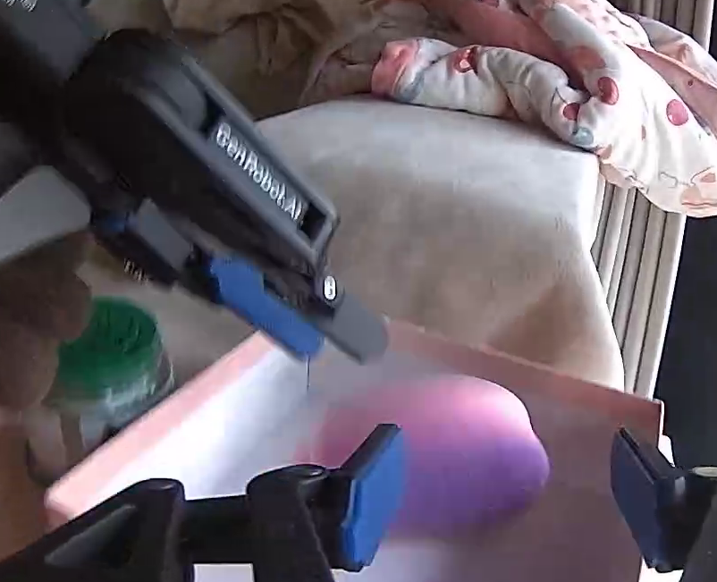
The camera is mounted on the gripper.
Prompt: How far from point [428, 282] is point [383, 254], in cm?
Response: 3.2

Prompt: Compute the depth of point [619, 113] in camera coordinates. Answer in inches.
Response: 18.6

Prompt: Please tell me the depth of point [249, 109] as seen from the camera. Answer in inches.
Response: 42.1

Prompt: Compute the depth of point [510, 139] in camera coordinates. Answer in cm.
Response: 47.5

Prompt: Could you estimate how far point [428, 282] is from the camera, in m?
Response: 0.394

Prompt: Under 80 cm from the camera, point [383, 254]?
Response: yes

